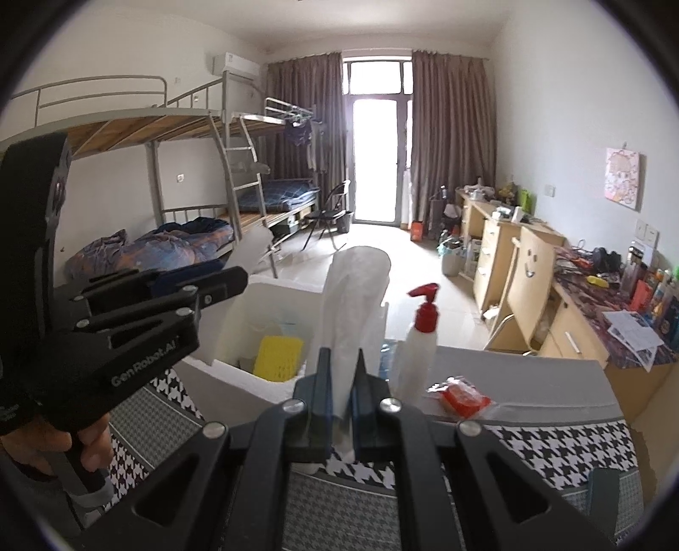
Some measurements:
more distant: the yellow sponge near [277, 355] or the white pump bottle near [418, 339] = yellow sponge
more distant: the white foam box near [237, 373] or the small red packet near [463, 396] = small red packet
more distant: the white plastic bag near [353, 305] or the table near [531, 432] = table
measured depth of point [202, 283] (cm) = 14
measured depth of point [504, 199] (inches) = 79
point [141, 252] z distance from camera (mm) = 1013
